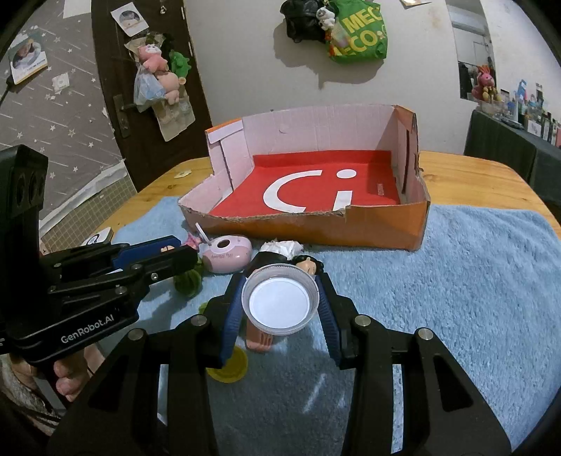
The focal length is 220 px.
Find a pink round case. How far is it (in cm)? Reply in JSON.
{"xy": [226, 257], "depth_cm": 19.9}
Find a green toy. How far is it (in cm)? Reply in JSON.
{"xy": [188, 280], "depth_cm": 18.6}
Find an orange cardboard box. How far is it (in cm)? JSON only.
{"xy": [385, 228], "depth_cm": 17.1}
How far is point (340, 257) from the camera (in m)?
0.198
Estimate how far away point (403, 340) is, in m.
0.066
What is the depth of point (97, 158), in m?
0.744
